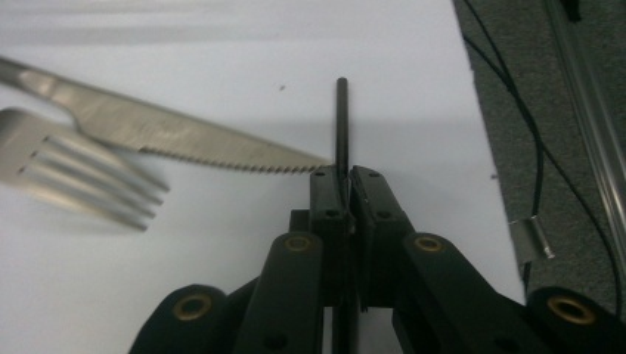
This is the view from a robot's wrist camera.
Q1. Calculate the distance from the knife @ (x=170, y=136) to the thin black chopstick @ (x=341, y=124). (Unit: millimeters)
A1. about 66 millimeters

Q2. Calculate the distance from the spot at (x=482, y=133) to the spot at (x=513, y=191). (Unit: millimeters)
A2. about 760 millimeters

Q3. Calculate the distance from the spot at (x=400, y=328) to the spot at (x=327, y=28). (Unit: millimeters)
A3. about 125 millimeters

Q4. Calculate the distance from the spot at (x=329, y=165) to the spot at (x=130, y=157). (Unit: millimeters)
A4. about 75 millimeters

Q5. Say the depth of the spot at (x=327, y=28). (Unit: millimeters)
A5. about 144 millimeters

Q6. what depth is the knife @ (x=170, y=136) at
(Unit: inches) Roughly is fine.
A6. about 5 inches

